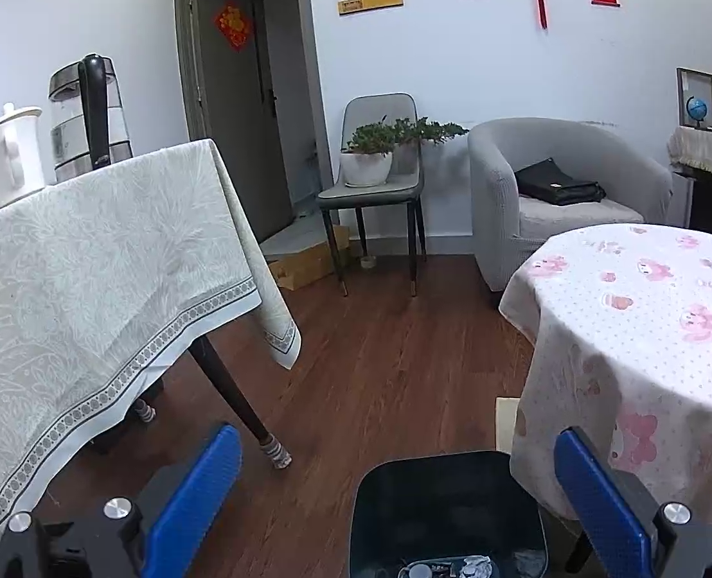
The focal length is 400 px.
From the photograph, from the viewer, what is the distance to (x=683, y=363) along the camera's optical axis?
0.224 metres

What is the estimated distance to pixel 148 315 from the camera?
47.2cm

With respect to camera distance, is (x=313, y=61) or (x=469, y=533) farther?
(x=313, y=61)

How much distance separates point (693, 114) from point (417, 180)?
1.390 m

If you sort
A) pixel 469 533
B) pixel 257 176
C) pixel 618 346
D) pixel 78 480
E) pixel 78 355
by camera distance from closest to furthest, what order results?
pixel 618 346 < pixel 78 355 < pixel 469 533 < pixel 78 480 < pixel 257 176

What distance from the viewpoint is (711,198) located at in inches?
45.45

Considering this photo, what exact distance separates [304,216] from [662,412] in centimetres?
313.2

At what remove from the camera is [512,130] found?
149.2cm

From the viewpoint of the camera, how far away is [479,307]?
1.404 metres

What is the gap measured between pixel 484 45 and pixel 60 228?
1786mm

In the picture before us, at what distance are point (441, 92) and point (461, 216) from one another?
61.4cm

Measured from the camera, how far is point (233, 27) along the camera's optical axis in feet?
7.202

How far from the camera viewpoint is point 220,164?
0.593m

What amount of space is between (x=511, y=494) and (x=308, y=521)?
440 mm

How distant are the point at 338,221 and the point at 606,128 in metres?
1.457

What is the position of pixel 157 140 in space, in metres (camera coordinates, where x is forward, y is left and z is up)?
(1.881, 1.107, 0.825)

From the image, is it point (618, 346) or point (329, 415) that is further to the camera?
point (329, 415)

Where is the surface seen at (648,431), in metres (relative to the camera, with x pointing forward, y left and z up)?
(0.214, -0.210, -0.101)

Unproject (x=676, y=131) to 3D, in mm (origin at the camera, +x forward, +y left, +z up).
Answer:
(1292, -1472, 789)

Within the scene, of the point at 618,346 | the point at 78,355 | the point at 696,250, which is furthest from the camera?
the point at 696,250

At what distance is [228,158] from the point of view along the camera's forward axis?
2.387 metres

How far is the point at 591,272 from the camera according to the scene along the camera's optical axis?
390mm

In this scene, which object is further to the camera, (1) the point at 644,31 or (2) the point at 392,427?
(1) the point at 644,31
